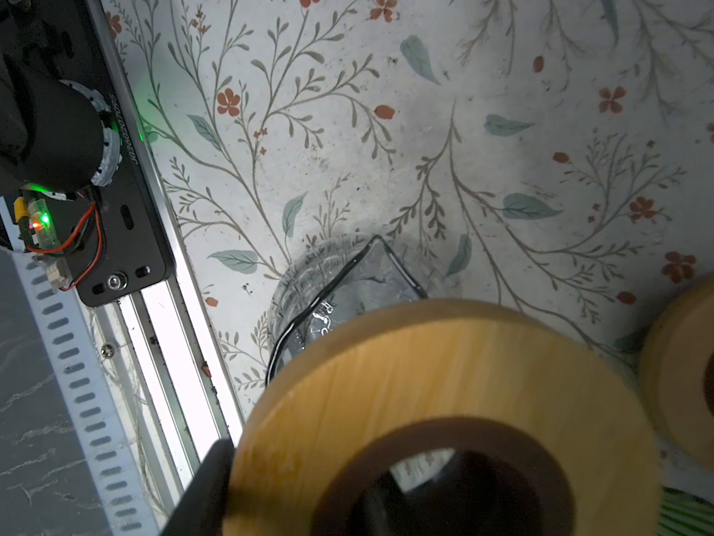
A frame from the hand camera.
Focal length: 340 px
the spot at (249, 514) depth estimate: 7 cm
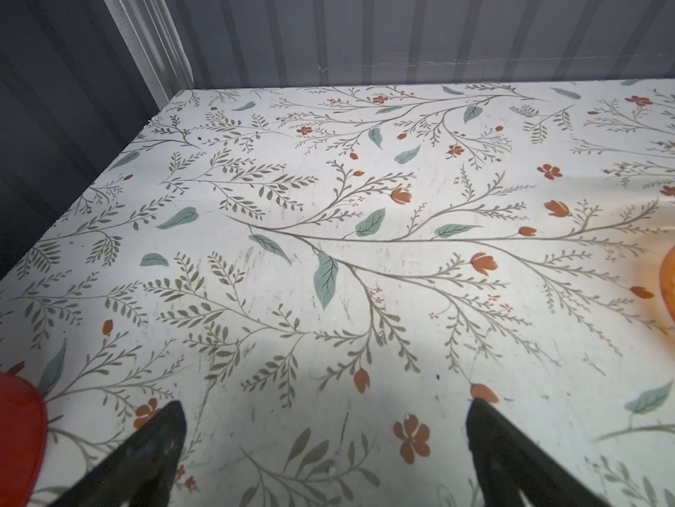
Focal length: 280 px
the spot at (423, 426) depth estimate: 13 cm
